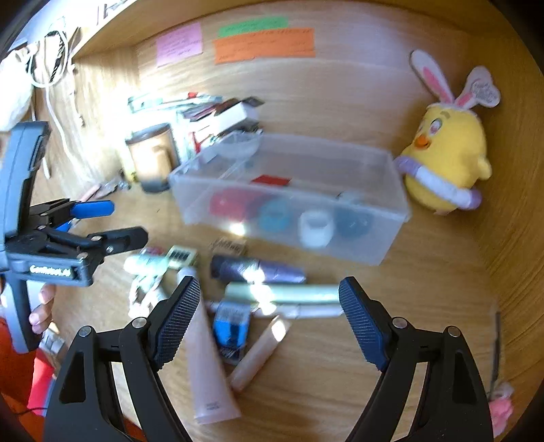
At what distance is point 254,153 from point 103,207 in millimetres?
246

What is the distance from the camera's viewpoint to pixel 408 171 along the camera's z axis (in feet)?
0.770

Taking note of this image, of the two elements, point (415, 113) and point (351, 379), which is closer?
point (351, 379)

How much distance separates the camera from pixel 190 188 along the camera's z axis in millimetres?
222

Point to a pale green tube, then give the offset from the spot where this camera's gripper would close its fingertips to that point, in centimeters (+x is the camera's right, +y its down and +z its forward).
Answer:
[295, 293], offset (2.3, 2.2, 4.5)

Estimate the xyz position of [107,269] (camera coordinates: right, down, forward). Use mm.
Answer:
(-210, 58, 212)

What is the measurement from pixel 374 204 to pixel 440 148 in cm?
13.3

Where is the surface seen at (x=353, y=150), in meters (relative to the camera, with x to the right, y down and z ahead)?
(0.123, -0.109, 0.272)

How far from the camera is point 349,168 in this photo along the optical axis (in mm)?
292

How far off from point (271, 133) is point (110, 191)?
1.242 feet

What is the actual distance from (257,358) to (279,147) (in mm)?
286

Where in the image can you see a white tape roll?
(315,228)

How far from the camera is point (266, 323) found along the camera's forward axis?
0.542ft

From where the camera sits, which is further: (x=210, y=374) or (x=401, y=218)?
(x=401, y=218)

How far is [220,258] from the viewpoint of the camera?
0.190 m

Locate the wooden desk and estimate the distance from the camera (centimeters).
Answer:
(424, 306), 15.6 centimeters

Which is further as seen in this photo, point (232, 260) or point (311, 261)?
point (311, 261)

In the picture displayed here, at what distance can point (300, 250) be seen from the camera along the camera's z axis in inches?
8.92

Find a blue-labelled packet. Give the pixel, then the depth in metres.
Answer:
(231,322), 0.153 metres

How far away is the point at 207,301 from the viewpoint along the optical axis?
0.180 meters

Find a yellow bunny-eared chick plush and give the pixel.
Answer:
[448,163]

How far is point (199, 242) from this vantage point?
24.3 cm

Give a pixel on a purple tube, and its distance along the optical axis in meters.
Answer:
(272, 270), 0.185 meters
